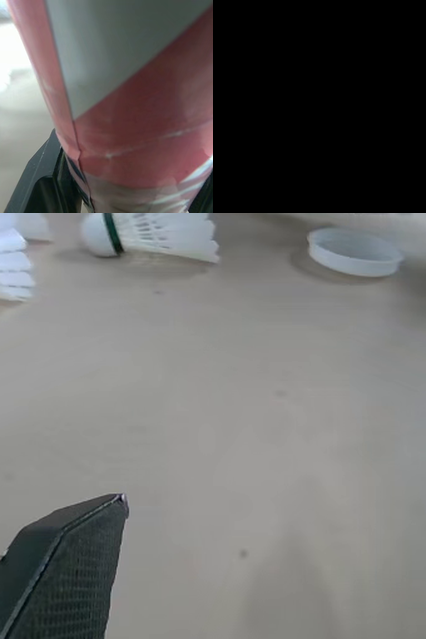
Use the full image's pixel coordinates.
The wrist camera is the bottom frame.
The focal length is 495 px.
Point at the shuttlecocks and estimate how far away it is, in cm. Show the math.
Pixel: (157, 226)
Edge pixels: (89, 214), (209, 214)
Size in pixels = 209 - 89 = 120 px
Physical size ≈ 7.1 cm
Distance from the camera = focal length · physical size / size in pixels = 495 · 7.1 / 120 = 29.3 cm
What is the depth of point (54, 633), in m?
0.068
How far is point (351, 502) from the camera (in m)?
0.169
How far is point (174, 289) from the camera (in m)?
0.280
